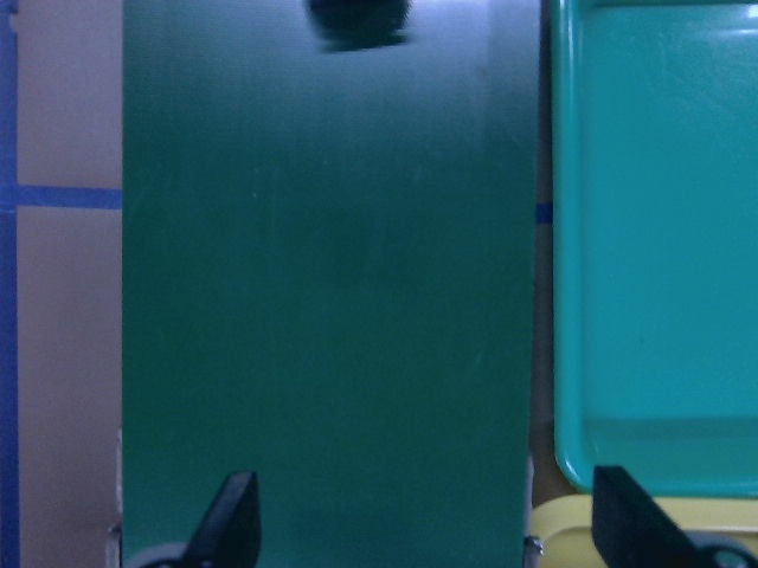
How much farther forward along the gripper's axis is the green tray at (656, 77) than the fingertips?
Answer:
4.8 in
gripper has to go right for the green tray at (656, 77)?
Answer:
yes
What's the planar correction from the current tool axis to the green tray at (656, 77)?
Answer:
right: 4.7 in, up: 5.7 in
